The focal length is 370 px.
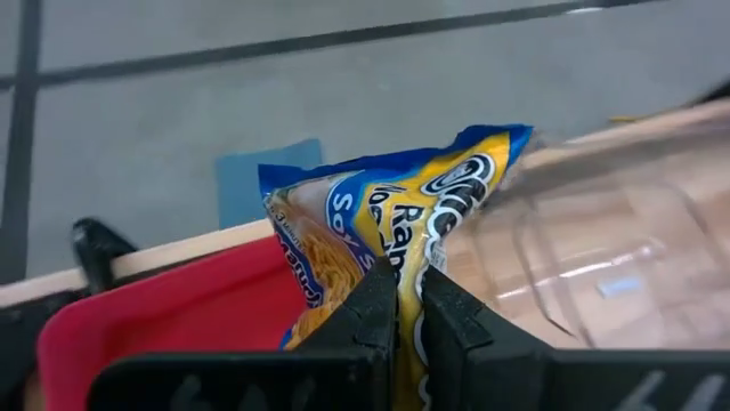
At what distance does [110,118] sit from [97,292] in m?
1.330

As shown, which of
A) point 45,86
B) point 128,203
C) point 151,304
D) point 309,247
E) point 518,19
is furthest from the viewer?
point 518,19

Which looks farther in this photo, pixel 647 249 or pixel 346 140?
pixel 346 140

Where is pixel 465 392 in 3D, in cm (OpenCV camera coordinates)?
(1.5, 2.8, 5.7)

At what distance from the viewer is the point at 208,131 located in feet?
4.241

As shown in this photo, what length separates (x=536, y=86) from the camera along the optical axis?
1.526m

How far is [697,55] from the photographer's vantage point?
1696 millimetres

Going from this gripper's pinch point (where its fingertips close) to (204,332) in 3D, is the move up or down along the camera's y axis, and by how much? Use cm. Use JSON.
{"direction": "down", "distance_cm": 6.9}

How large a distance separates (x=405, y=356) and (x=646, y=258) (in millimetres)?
341

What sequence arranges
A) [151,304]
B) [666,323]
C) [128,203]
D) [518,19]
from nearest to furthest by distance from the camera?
1. [151,304]
2. [666,323]
3. [128,203]
4. [518,19]

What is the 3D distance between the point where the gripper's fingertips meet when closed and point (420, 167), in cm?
3.7

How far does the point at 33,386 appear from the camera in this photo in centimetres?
24.2

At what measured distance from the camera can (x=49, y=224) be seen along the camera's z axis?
43.94 inches

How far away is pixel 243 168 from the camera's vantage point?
1.248 meters

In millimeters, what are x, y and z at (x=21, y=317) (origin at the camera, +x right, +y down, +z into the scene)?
(-234, 73, 247)

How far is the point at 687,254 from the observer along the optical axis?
1.094 feet

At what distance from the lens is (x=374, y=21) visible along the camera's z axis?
158.8 cm

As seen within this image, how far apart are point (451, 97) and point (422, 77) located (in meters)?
0.145

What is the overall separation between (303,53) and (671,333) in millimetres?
1472

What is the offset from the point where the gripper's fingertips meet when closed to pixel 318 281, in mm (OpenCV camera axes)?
(-28, 8, 27)

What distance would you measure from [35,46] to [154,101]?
0.519 m

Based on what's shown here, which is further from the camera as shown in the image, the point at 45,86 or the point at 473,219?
the point at 45,86

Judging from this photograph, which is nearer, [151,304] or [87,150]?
[151,304]

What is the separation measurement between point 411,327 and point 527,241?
10.60 inches

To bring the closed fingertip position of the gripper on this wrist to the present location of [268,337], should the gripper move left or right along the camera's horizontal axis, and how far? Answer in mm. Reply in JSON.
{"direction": "left", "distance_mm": 82}

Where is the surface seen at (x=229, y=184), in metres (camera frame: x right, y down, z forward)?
(-0.458, -0.082, 1.221)

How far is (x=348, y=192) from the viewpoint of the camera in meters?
0.118
